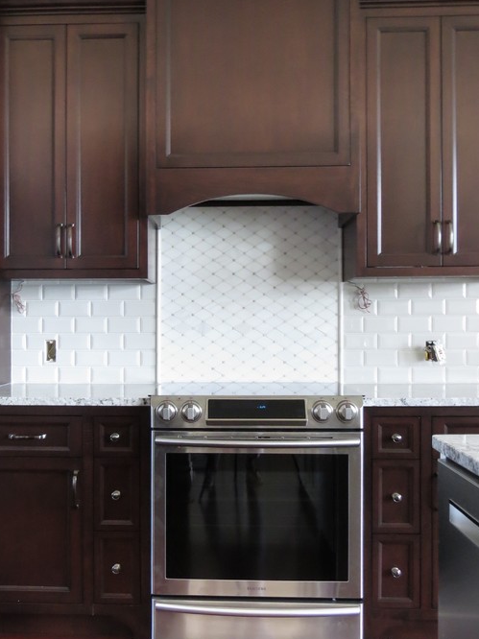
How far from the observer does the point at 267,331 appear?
3.10 m

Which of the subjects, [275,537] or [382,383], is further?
[382,383]

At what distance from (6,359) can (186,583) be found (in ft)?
4.61

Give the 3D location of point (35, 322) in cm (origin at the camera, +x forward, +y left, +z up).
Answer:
(309, 104, -2)

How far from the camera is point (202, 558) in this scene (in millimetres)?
2424

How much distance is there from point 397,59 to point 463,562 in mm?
2197

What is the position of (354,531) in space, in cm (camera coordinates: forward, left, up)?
(243, -45, -83)

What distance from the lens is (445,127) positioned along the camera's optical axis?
277 centimetres

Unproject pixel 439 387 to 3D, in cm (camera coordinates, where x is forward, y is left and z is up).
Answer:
(288, -90, -31)

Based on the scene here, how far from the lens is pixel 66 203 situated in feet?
8.97

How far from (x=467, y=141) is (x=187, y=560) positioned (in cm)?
213

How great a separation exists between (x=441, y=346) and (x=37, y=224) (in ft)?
6.63

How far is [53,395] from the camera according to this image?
2.50 metres

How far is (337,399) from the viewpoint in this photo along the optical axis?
2441mm

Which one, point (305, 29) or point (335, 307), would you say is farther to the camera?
point (335, 307)

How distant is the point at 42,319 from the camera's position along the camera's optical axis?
10.1 feet

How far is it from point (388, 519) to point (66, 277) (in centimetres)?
171

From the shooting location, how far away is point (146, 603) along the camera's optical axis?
2454 millimetres

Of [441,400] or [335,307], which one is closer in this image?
[441,400]

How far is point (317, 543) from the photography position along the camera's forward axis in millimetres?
2442

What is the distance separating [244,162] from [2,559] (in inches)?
75.7
